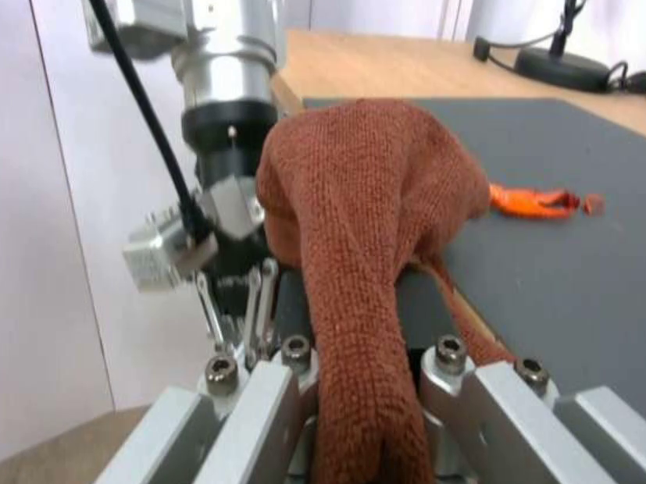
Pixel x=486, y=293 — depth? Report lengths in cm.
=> Close to 21.4cm.
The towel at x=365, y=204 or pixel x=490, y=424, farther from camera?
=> The towel at x=365, y=204 is further away.
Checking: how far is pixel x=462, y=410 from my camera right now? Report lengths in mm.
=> 83mm from the camera.
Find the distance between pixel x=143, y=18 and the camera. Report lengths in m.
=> Approximately 0.236m.
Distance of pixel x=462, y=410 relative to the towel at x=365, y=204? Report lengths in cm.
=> About 5.1cm apart.
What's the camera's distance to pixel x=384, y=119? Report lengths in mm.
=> Its depth is about 135mm.
